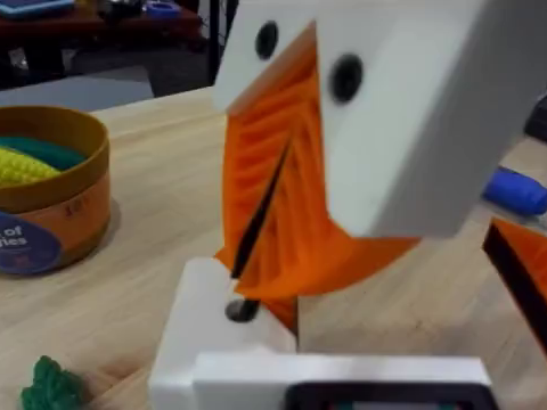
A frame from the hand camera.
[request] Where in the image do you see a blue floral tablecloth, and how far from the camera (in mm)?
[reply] I can't spot any blue floral tablecloth.
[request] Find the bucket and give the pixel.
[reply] [18, 187]
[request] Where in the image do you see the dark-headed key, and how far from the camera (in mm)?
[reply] No dark-headed key in view, so I can't say.
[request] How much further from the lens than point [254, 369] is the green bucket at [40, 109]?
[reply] This image doesn't seem to have a green bucket in it.
